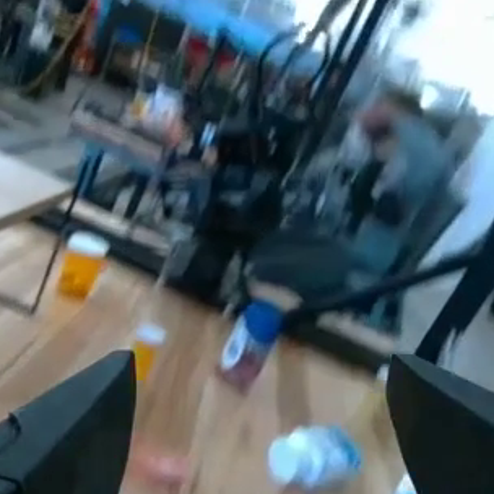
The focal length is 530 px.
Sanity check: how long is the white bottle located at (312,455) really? It comes to about 90 mm.
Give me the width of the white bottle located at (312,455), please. 57 mm
